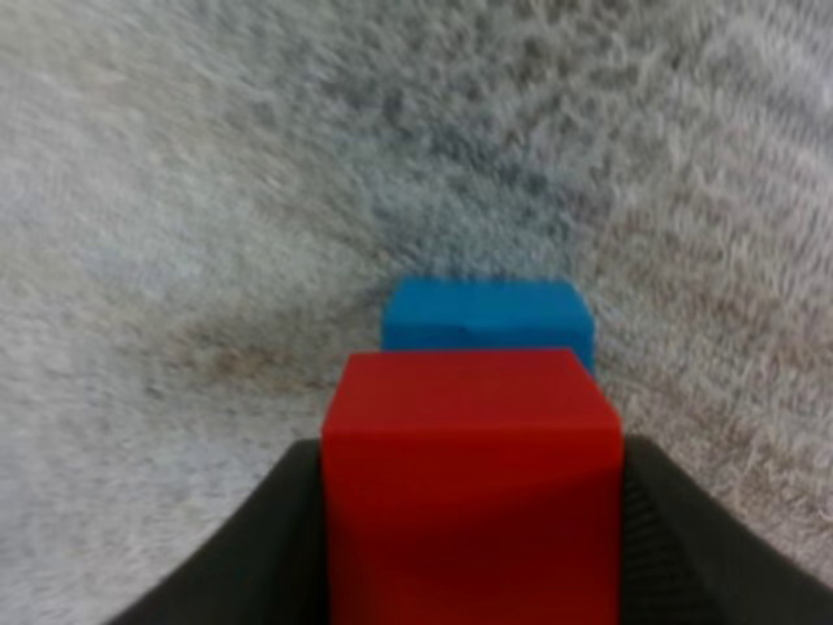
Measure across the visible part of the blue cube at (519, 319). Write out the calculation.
Actual span ≈ 4.1 cm
Opposite edges: (384, 304), (593, 328)
Apparent span = √((593 − 384)² + (328 − 304)²) = 210 px
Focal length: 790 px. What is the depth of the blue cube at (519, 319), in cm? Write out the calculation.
Depth = focal length × actual span / apparent span = 790 × 4.1 / 210 = 15.4 cm
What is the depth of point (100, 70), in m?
0.177
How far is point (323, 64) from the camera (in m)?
0.175
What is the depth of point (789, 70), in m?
0.172
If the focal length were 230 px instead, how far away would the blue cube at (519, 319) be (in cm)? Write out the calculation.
Depth = focal length × actual span / apparent span = 230 × 4.1 / 210 = 4.5 cm
